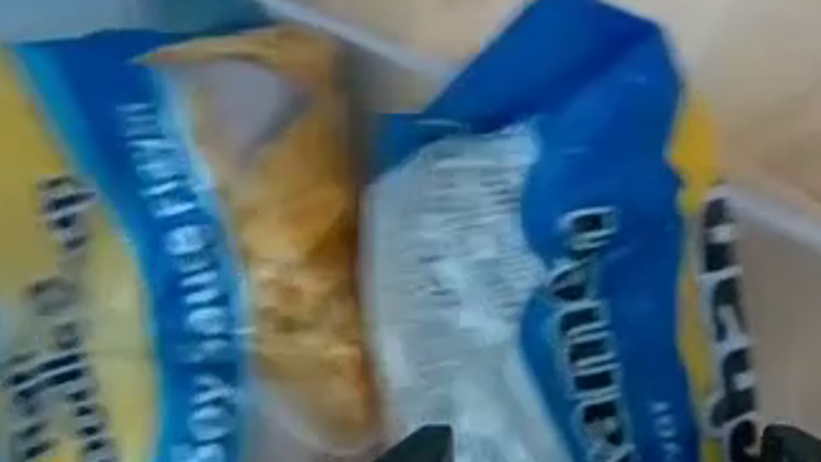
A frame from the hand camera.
How far does the arm still need to advance before the fingertips are even with the packet at (56, 208)?
Options: 8 mm | 16 mm | 30 mm | 4 mm
30 mm
I want to point straight at the packet at (56, 208). In my camera view, up or down?
Options: down | up
up
Compute the lateral displacement of the packet at (56, 208) from the center of the fingertips.
Options: 85 mm to the right | 85 mm to the left
85 mm to the left
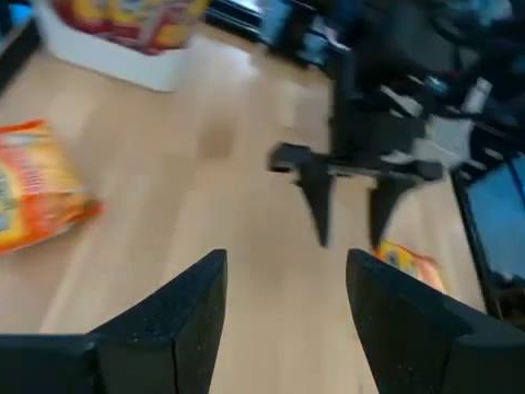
How far does the arm still need to advance before the fingertips are even with the packet at (24, 198)?
Options: 222 mm | 707 mm | 397 mm
222 mm
Compute the lateral displacement of the packet at (24, 198) from the center of the fingertips.
Options: 231 mm to the right | 231 mm to the left
231 mm to the left
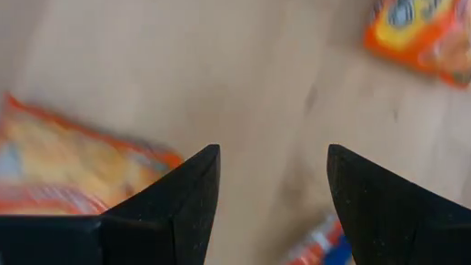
How far does the arm still need to advance before the fingertips are even with the packet at (427, 27)?
Options: 166 mm | 298 mm
166 mm
Compute the lateral displacement of the packet at (427, 27) from the center of the fingertips.
Options: 148 mm to the right | 148 mm to the left
148 mm to the right
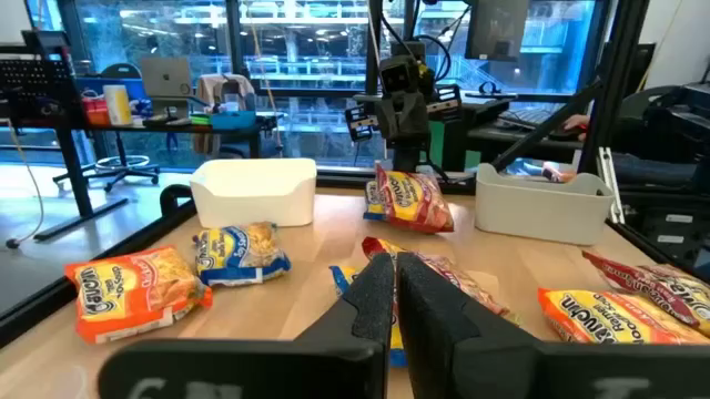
How far does the arm still need to advance before the fingertips are even with the blue-and-yellow plastic ramen packet at (240, 258)?
Options: 291 mm | 202 mm
291 mm
Compute the lateral displacement of the blue-and-yellow plastic ramen packet at (240, 258) from the center of the fingertips.
Options: 155 mm to the right | 155 mm to the left
155 mm to the left
